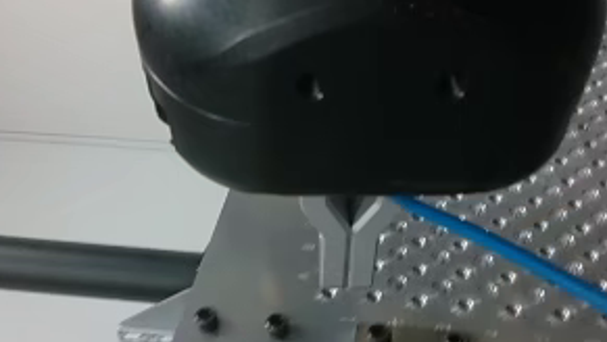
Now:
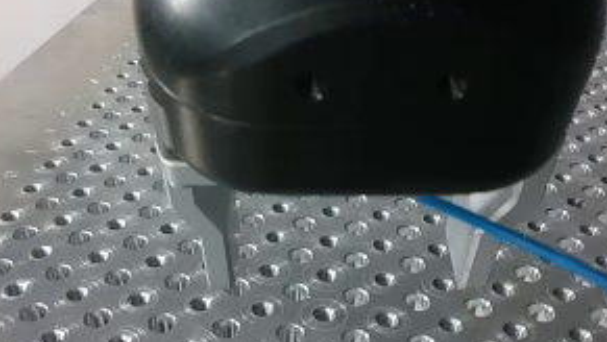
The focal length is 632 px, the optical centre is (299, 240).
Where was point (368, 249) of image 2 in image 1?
[587, 167]
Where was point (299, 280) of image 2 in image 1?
[549, 185]
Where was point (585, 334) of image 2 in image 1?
out of view
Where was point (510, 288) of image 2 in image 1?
out of view
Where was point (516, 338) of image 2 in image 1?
out of view
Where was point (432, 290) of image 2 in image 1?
out of view
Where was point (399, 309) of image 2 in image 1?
out of view
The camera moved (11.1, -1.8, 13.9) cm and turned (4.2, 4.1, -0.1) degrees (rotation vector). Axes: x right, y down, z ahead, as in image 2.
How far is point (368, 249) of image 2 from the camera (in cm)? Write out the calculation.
Same point in image 1: (587, 167)
Lens distortion: small
Corrected for the turn = (587, 167) rotated by (-4.2, -4.1, 0.1) degrees = (533, 216)
Shift in x = 533 − 368 = 165 px
Pixels from centre = 533 − 299 = 234 px
Depth = (focal length × move right − pixels from centre × move ahead) ÷ shift = (632 × 11.1 − 234 × 13.9) ÷ 165 = (7015.2 − 3252.6) ÷ 165 = 3762.6 ÷ 165 = 22.8 cm
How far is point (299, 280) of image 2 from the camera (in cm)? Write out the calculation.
Same point in image 1: (549, 185)
Lens distortion: small
Corrected for the turn = (549, 185) rotated by (-4.2, -4.1, 0.1) degrees = (497, 233)
Shift in x = 497 − 299 = 198 px
Pixels from centre = 497 − 299 = 198 px
Depth = (focal length × move right − pixels from centre × move ahead) ÷ shift = (632 × 11.1 − 198 × 13.9) ÷ 198 = (7015.2 − 2752.2) ÷ 198 = 4263 ÷ 198 = 21.5 cm
